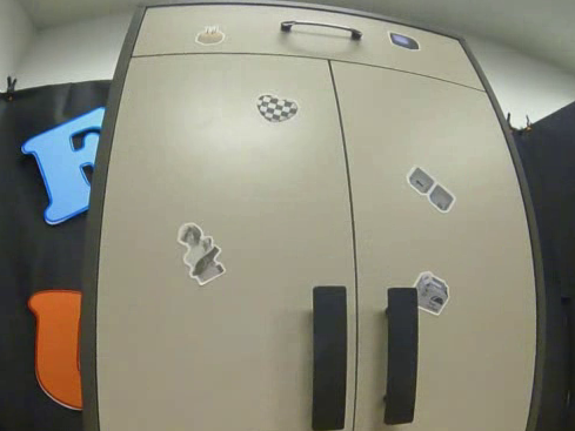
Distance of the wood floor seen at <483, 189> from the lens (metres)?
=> I can't see the wood floor here.
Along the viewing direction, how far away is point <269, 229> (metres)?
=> 0.341 metres.
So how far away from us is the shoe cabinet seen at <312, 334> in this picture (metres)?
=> 0.315 metres.
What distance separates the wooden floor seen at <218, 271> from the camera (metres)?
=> I can't find the wooden floor in this picture.
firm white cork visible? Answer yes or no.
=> No.
